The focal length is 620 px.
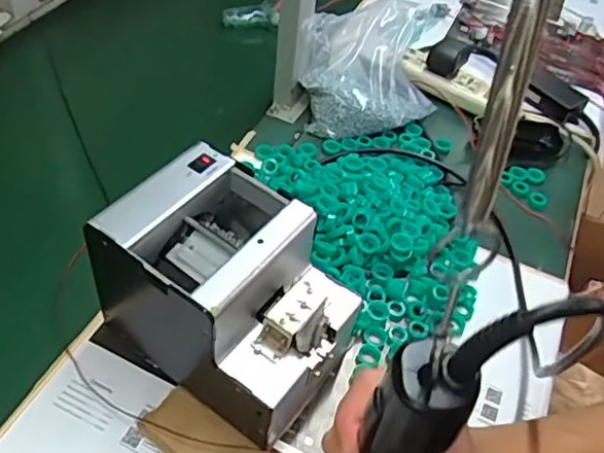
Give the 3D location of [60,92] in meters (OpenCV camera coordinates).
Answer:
(-0.368, -0.206, 0.945)

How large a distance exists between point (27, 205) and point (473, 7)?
2.542 ft

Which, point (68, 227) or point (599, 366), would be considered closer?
point (68, 227)

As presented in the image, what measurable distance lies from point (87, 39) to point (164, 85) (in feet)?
0.557

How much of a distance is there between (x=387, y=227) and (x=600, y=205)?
0.766 m

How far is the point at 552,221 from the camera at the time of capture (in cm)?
71.8

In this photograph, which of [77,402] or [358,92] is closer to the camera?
[77,402]

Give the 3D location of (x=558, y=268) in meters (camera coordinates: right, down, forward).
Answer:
(0.278, 0.045, 0.677)

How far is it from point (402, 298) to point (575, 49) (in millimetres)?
626

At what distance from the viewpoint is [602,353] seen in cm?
102.0

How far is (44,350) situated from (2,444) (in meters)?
0.355

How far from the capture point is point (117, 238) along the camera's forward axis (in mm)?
460

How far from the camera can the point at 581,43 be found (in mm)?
1017

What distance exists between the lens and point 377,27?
0.815 meters

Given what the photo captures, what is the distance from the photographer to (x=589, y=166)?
815 mm

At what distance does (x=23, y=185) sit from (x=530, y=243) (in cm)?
64.7

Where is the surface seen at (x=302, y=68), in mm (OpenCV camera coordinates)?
(0, -197, 769)

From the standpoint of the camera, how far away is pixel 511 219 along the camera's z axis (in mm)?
706

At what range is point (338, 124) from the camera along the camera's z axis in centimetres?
76.6

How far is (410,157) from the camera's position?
0.760m

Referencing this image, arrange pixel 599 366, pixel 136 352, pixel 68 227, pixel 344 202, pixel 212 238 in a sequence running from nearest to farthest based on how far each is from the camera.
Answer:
pixel 212 238, pixel 136 352, pixel 344 202, pixel 68 227, pixel 599 366

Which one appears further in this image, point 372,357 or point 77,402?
point 372,357

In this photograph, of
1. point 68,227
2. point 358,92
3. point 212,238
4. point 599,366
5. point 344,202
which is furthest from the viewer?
point 599,366
